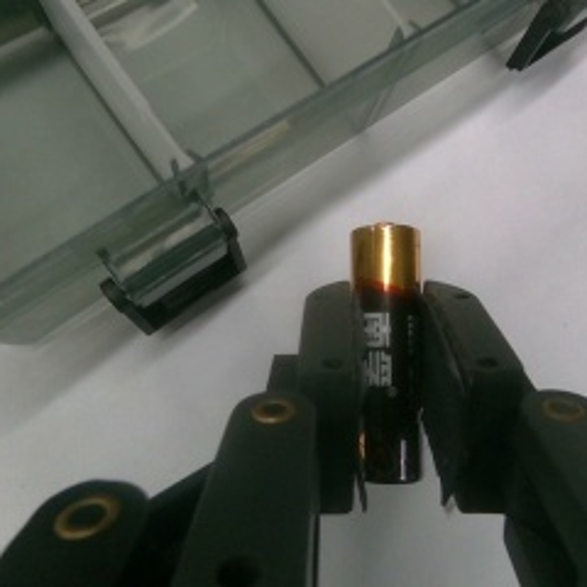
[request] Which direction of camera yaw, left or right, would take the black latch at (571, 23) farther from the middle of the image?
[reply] Left
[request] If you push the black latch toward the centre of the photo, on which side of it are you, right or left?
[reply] Right
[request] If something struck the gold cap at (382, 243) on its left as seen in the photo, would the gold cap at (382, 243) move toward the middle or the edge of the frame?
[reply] The edge
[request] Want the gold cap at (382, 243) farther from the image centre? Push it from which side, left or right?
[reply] Left
